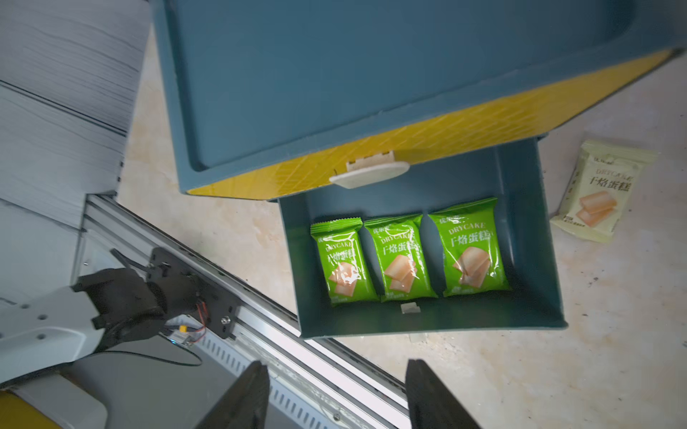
What left-right shift would put the TCP in line with the green cookie packet located at [473, 264]? right: 11.3 centimeters
fingertips to the green cookie packet located at [473, 264], forward component along the tool axis only? 11.5 centimeters
